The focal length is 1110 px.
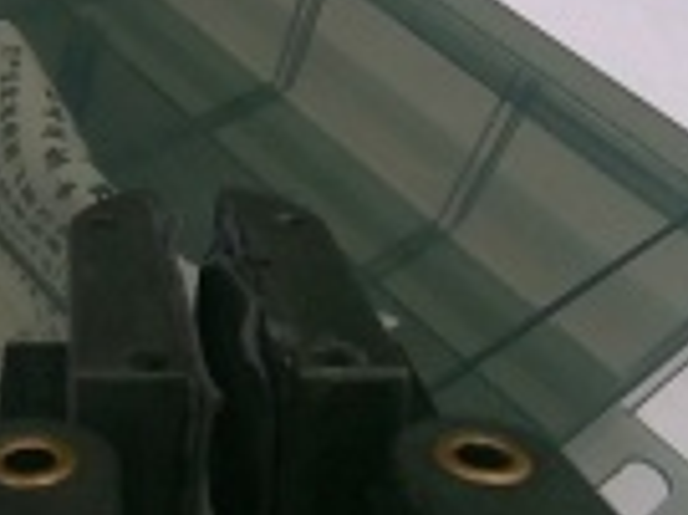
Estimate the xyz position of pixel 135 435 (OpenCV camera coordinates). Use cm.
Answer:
(-1.4, 1.2, 7.5)

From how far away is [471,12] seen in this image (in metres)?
0.22

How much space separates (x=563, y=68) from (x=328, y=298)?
0.13 meters

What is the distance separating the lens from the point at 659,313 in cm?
17.1

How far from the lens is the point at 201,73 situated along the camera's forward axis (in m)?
0.25

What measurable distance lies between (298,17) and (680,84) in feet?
0.37

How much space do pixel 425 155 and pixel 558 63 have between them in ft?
0.11

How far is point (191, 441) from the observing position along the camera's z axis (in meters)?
0.08

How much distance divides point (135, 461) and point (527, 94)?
15.0 cm

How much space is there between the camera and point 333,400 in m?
0.08

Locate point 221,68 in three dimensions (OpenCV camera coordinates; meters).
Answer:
(-0.028, -0.043, 0.250)

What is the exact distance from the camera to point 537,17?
30.6 cm

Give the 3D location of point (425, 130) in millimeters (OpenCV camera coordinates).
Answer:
(15, -25, 228)

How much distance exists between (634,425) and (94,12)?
0.15 metres

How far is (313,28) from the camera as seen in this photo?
236 millimetres

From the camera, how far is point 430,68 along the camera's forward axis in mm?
222

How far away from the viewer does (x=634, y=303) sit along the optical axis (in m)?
0.17
